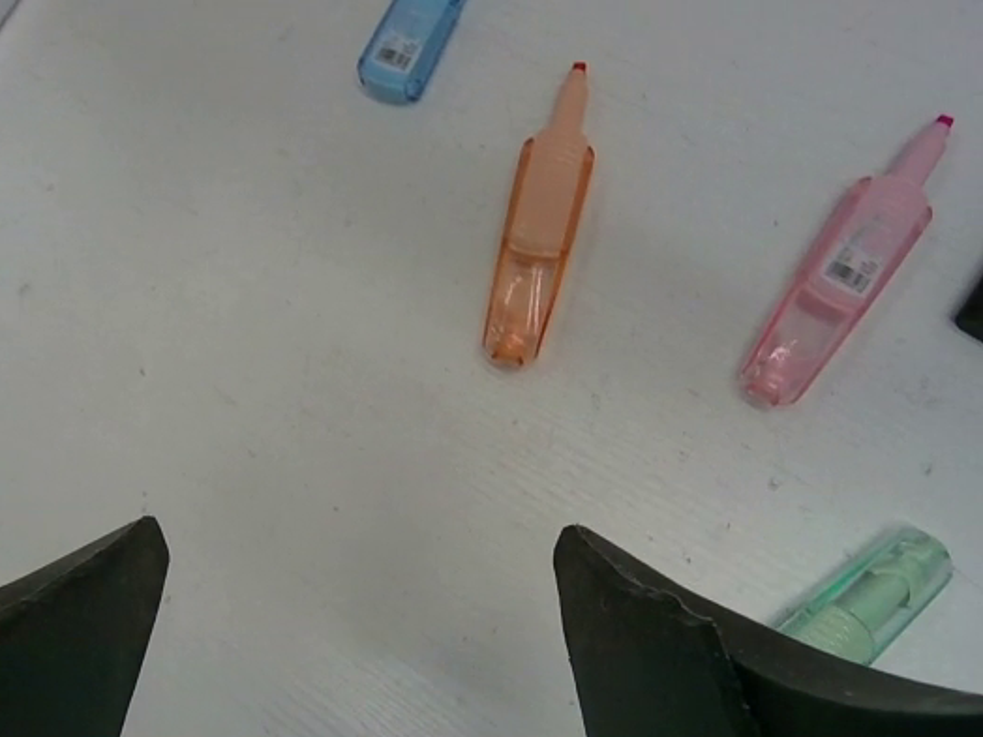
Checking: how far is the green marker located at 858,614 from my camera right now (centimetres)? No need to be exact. 22 centimetres.
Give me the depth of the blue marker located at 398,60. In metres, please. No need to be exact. 0.28 metres.
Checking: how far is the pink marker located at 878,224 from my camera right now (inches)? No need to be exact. 9 inches.
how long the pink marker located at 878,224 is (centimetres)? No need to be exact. 12 centimetres.
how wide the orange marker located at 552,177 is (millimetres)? 25 millimetres.
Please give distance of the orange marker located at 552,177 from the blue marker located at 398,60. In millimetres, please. 76 millimetres.
